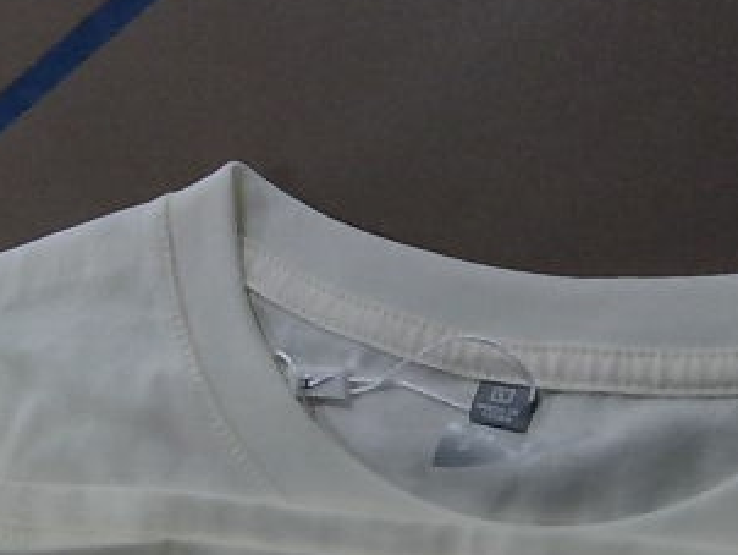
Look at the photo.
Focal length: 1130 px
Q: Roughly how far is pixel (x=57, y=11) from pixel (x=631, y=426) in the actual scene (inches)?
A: Straight line: 8.0 inches.
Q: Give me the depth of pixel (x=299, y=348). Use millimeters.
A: That's 294 millimeters.
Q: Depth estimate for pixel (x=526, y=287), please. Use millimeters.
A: Pixel (x=526, y=287) sits about 278 millimeters away.
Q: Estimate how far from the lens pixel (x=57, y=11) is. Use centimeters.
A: Its depth is about 34.0 centimeters.
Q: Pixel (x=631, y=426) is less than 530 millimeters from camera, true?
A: Yes
